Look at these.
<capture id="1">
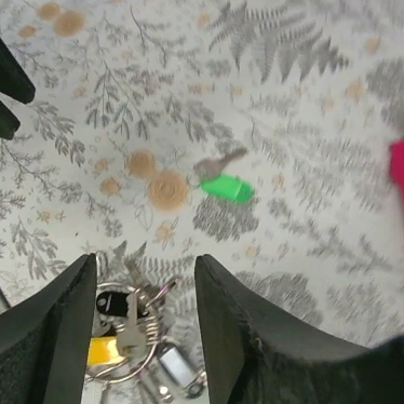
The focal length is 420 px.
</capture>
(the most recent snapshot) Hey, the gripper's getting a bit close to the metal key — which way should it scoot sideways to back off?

Right.

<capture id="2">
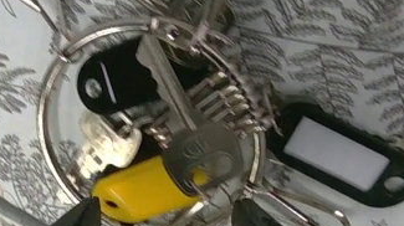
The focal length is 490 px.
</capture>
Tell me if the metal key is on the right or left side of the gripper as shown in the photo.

Left.

